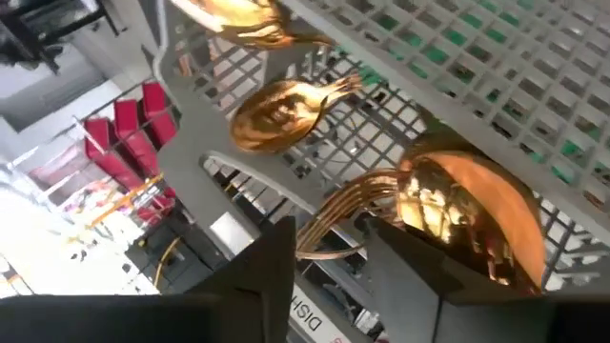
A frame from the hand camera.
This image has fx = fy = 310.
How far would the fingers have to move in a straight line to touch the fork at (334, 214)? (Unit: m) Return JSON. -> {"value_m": 0.039}
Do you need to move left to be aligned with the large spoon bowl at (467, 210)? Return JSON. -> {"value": false}
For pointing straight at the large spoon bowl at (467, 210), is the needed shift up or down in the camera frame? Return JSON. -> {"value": "up"}
